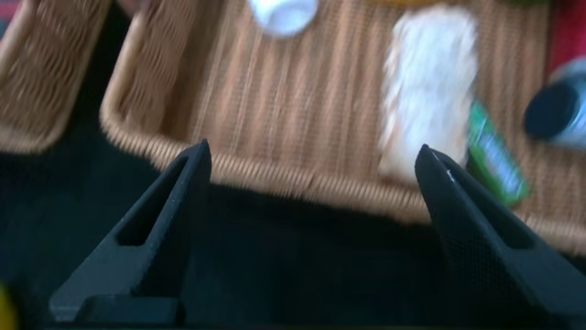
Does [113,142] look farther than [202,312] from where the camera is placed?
Yes

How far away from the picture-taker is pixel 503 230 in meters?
0.086

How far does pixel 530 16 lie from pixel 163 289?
1.202ft

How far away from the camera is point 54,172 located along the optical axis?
0.230 m

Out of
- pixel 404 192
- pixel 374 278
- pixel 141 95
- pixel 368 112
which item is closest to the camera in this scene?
pixel 404 192

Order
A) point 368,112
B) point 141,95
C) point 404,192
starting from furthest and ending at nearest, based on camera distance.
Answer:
point 368,112 → point 141,95 → point 404,192

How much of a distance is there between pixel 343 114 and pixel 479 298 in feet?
0.603

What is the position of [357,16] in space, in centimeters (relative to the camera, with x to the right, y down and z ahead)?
(6.0, -13.6, 26.7)

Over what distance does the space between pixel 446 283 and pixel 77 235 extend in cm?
28.1

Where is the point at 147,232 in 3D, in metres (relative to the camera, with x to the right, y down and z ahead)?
(-0.042, 0.019, 0.088)

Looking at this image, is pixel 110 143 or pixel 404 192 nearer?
pixel 404 192

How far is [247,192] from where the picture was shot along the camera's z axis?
0.770ft

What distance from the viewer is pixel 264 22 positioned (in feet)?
0.851

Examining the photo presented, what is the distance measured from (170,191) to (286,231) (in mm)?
141

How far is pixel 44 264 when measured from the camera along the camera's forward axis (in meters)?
0.215

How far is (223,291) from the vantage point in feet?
0.713

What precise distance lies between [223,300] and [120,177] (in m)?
0.124

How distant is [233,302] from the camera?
216 mm

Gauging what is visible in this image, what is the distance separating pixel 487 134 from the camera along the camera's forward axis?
21.9 cm

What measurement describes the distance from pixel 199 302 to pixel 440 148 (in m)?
0.199

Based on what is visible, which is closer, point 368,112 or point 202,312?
point 202,312

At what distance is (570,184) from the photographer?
24.2 cm

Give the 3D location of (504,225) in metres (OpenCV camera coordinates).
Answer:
(0.062, 0.017, 0.086)
